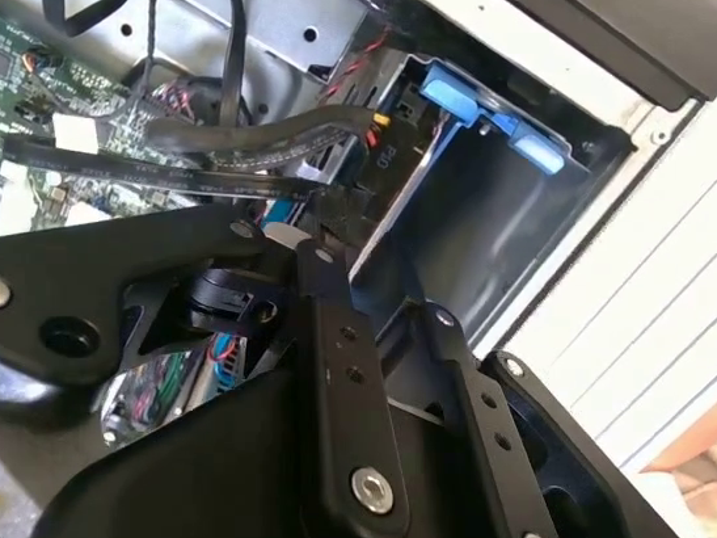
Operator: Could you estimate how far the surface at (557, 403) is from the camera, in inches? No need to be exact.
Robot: Around 4 inches
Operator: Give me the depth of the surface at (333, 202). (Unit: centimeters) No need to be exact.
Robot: Around 15 centimeters
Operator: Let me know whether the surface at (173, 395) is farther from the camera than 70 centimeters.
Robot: No
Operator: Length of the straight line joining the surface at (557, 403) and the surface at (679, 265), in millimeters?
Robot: Around 301 millimeters
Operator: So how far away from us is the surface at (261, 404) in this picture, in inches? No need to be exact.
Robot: Around 3 inches
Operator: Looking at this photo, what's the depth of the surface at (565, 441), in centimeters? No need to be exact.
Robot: Around 10 centimeters
